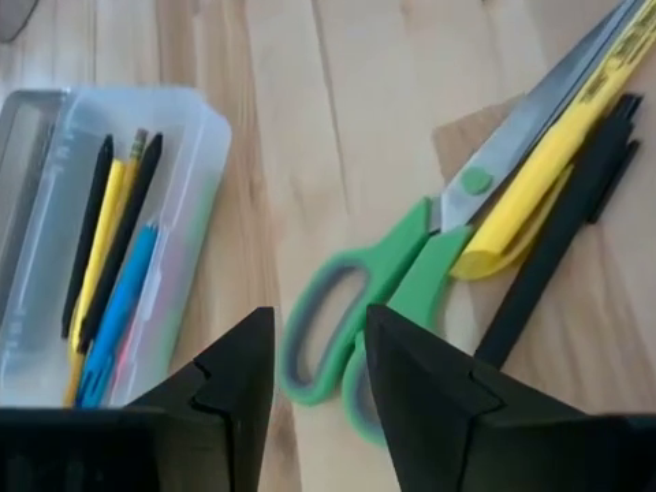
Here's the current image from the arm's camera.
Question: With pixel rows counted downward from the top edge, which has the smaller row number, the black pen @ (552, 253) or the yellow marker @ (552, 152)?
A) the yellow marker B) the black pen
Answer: A

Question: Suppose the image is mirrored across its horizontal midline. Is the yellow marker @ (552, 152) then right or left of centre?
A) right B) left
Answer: A

